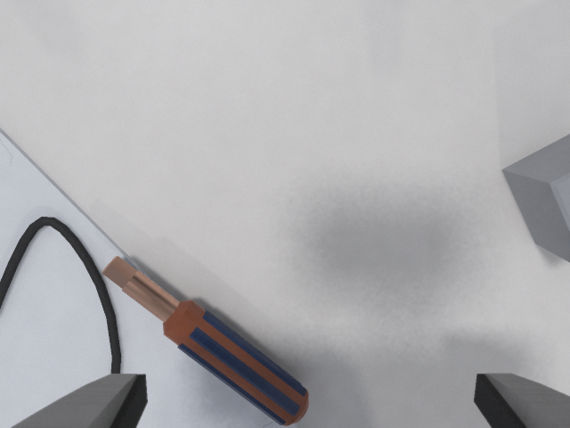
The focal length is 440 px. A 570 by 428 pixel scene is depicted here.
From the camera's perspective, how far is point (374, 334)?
190 millimetres

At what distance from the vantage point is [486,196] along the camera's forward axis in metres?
0.176

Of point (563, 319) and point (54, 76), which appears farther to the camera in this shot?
point (563, 319)

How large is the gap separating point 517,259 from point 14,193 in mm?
204

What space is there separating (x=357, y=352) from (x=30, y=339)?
0.460 feet

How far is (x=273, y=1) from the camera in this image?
0.159m

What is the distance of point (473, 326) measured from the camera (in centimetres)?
18.9

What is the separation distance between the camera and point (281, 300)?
0.186 metres

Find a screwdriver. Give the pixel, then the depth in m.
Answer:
(216, 347), 0.169 m

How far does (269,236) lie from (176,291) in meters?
0.046

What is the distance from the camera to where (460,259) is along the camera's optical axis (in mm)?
182

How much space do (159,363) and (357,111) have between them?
134 millimetres

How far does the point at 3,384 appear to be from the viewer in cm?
19.4

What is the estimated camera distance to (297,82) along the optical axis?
16.6 cm

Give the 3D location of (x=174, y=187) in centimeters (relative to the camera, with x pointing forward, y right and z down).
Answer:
(17.5, -4.4, -1.0)

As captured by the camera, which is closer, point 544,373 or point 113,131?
point 113,131

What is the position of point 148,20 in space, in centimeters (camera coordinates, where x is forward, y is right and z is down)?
(16.1, -5.0, -7.0)
